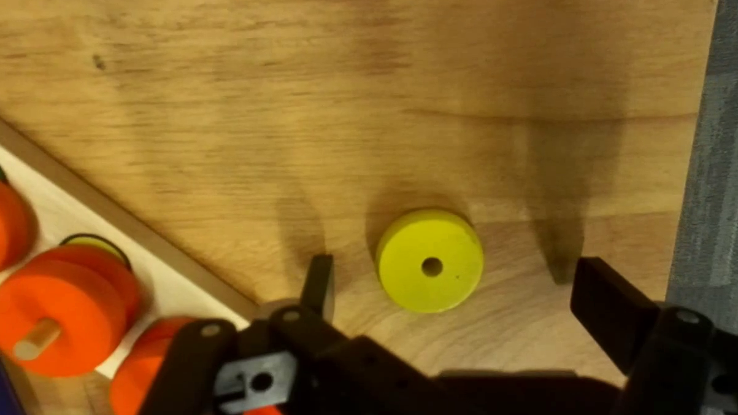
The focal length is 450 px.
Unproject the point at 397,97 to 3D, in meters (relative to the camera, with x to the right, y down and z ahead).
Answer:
(0.009, -0.035, 0.143)

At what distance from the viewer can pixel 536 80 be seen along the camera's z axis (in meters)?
0.141

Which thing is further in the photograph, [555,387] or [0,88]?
[0,88]

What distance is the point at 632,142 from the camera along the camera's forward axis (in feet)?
0.486

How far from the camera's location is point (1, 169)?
140mm

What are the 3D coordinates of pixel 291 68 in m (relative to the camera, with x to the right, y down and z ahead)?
(-0.024, -0.043, 0.140)

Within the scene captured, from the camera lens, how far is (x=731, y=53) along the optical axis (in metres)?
0.953

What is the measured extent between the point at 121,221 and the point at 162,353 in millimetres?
46

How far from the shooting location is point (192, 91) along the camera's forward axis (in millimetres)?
142

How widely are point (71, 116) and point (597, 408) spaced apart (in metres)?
0.166

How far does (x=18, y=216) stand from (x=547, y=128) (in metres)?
0.169

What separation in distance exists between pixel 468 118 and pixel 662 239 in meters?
0.086

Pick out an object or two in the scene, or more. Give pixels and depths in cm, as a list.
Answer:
- wooden board (48, 207): 14.5 cm
- round yellow block (400, 274): 15.2 cm

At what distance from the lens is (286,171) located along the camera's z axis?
15.2 centimetres

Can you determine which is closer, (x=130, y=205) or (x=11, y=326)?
(x=11, y=326)

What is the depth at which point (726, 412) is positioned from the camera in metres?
0.115

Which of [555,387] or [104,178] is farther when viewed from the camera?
[104,178]

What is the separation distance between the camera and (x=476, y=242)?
15.0 cm
